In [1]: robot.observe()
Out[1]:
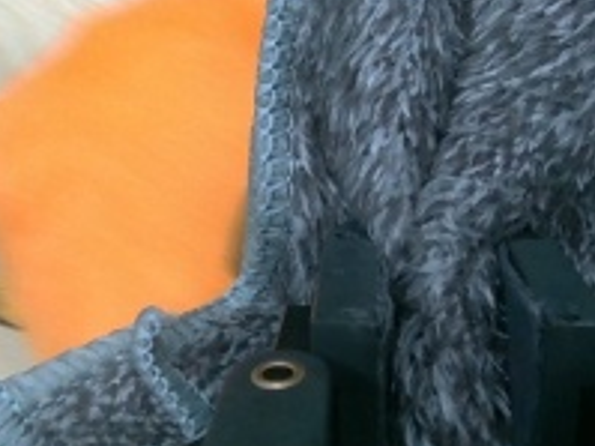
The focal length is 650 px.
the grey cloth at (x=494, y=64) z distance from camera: 9.1cm.
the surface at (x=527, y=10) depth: 9.1cm.
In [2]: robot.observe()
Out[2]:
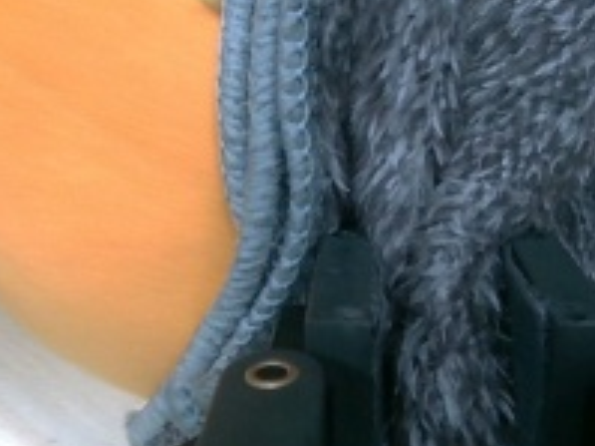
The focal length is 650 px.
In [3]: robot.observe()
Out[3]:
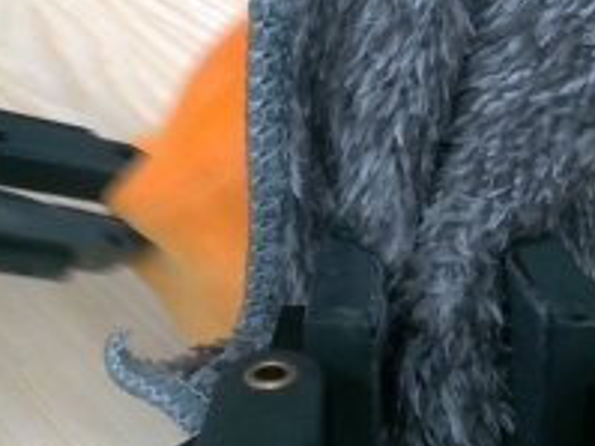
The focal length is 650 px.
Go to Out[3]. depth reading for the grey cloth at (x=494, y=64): 8.6cm.
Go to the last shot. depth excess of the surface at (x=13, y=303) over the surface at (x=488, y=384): 17.3cm.
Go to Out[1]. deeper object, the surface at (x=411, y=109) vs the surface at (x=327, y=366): The surface at (x=411, y=109).
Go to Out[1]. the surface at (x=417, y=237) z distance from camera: 8.8cm.
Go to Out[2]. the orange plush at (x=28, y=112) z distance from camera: 10.5cm.
